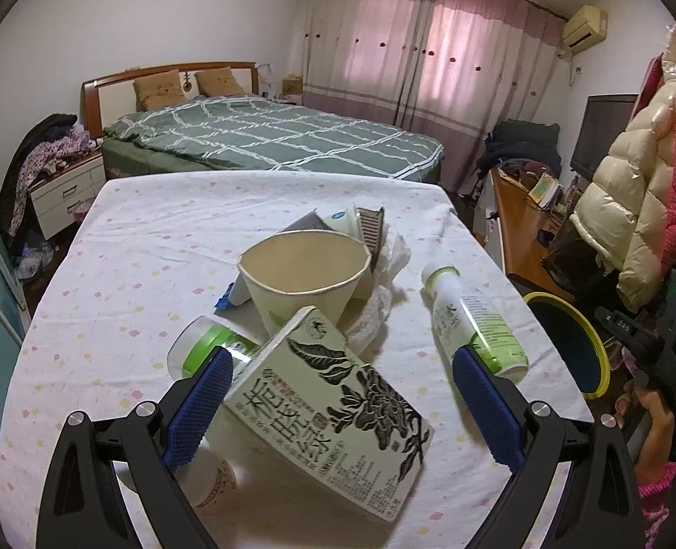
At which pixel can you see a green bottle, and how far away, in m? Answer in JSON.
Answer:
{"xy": [475, 325], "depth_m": 0.200}

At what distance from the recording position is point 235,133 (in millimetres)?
1349

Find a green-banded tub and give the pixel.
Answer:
(204, 344)

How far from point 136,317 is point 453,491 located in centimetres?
29.4

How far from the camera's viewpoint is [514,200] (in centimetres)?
128.7

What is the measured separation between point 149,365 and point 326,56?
354.7cm

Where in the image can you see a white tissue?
[388,284]

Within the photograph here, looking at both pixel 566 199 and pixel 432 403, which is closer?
pixel 432 403

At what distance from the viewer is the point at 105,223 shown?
0.291 m

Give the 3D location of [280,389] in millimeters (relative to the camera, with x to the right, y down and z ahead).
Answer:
(-25, 50, 114)

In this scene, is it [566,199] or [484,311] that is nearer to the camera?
[484,311]

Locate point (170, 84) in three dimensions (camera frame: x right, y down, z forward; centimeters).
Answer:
(-133.4, -151.2, 156.1)

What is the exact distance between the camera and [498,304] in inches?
12.05

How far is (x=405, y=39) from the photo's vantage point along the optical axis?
213.8 centimetres

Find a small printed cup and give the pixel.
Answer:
(214,481)

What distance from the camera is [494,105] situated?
214.1 centimetres

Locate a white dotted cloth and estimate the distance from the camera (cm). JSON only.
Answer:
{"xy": [159, 229], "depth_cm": 30.4}

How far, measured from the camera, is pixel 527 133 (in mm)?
1895

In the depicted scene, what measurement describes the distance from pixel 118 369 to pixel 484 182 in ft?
7.843

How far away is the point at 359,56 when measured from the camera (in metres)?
2.445

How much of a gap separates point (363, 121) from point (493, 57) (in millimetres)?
1614

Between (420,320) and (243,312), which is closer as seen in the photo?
(243,312)

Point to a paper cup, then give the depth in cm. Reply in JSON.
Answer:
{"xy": [303, 279], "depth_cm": 18.0}
